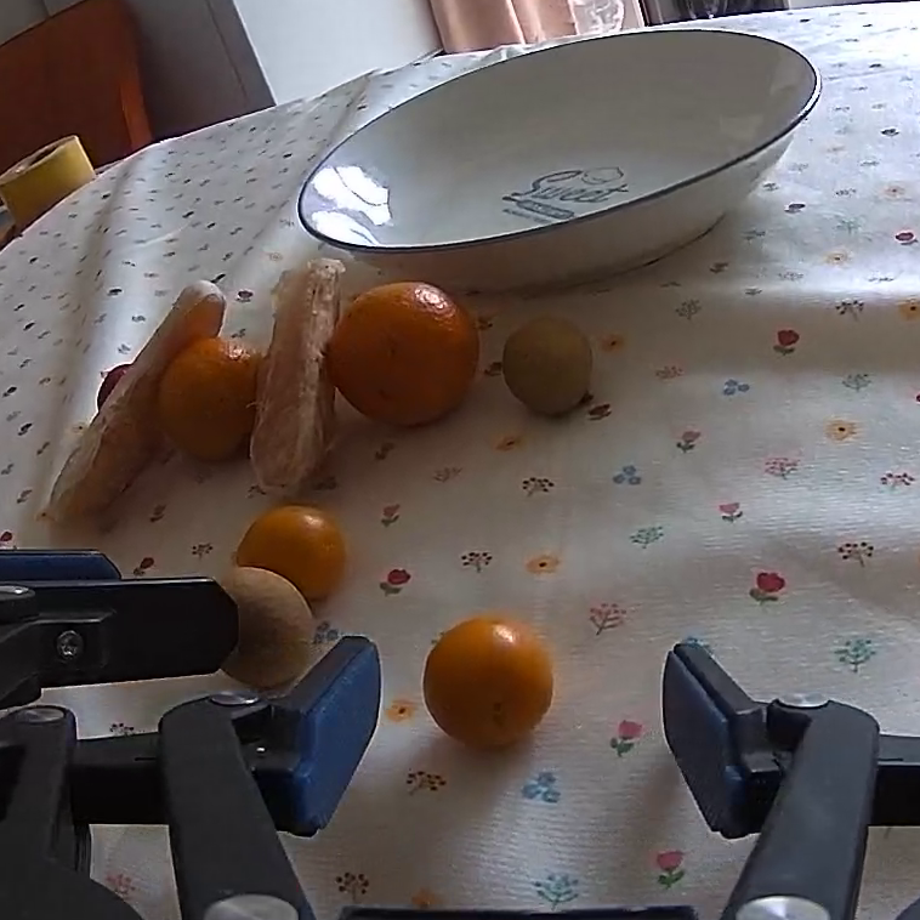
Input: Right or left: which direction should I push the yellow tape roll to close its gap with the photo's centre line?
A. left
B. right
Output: B
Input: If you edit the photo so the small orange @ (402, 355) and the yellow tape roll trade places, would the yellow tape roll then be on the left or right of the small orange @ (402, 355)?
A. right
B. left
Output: A
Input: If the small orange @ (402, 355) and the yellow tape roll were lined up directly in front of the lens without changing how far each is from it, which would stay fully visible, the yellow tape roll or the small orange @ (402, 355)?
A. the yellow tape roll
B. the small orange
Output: B
